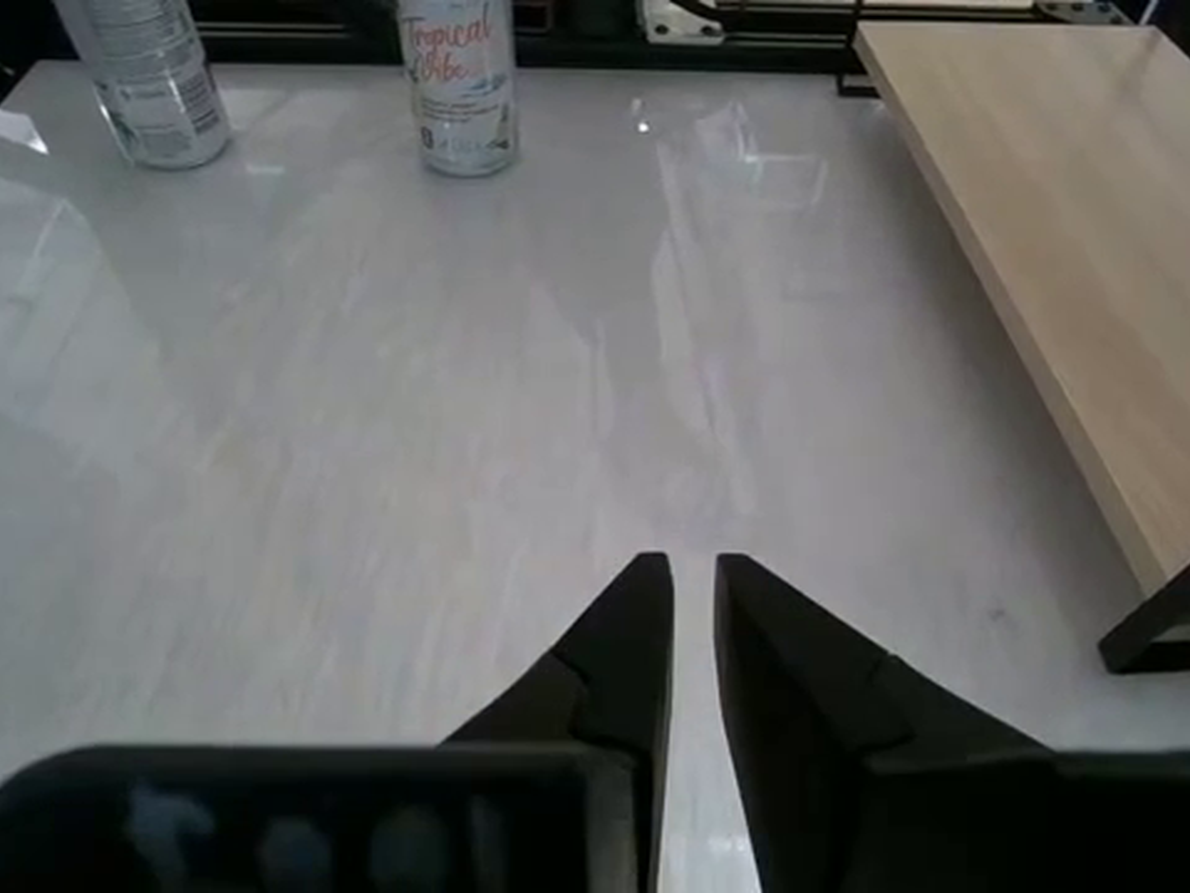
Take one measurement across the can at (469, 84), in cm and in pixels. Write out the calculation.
Physical span: about 5.3 cm
Opposite edges: (411, 90), (515, 81)
Apparent span = sqrt((515 - 411)^2 + (90 - 81)^2) = 104 px
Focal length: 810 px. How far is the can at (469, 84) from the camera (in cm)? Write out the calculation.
Depth = focal length * physical span / apparent span = 810 * 5.3 / 104 = 41.3 cm
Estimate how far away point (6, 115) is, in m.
0.469
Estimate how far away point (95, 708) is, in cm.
25.0
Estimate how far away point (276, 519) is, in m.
0.299
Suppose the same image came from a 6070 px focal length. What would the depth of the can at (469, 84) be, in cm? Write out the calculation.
Depth = focal length * physical span / apparent span = 6070 * 5.3 / 104 = 309.3 cm
